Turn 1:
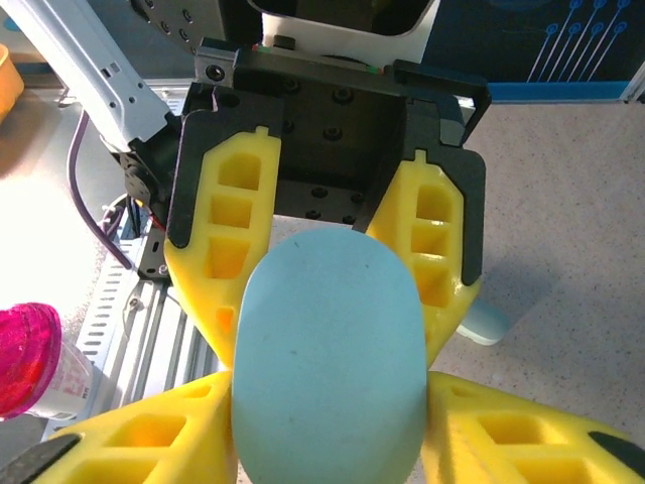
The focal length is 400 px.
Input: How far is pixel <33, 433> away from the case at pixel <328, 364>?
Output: roughly 18.0 inches
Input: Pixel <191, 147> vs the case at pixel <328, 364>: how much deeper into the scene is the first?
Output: roughly 1.0 inches
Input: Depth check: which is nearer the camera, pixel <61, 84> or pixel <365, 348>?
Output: pixel <365, 348>
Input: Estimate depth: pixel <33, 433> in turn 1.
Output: roughly 15.4 inches
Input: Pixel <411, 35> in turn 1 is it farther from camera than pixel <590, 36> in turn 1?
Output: nope
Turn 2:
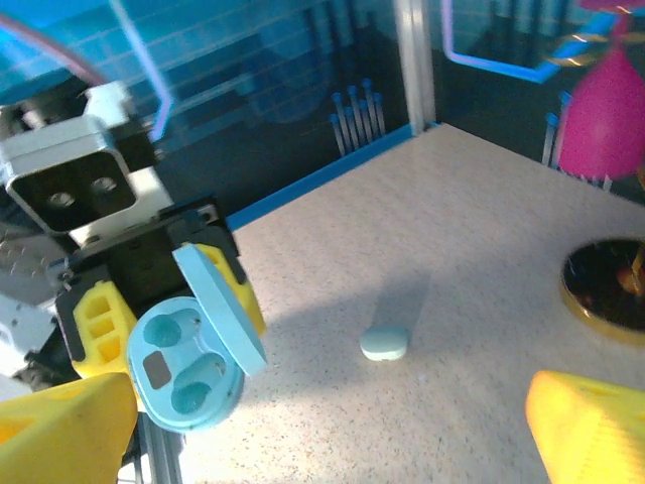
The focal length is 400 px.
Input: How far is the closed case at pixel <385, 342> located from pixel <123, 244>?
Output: roughly 13.8 inches
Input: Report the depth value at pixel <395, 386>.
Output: roughly 18.3 inches
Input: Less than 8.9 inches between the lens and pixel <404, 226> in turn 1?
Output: yep
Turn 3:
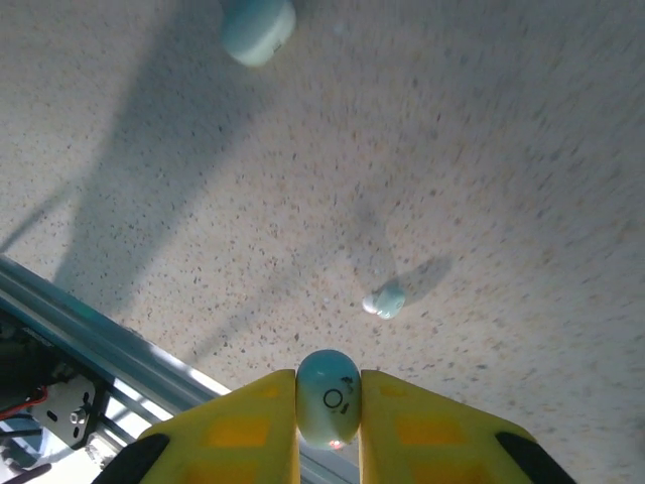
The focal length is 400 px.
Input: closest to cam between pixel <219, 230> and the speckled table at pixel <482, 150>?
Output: the speckled table at pixel <482, 150>
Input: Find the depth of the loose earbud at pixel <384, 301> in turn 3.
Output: roughly 9.9 inches
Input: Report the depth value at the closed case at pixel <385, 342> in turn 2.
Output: roughly 18.9 inches
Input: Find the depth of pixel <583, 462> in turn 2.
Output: roughly 2.9 inches
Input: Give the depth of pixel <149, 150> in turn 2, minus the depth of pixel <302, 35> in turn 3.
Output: -4.1 inches
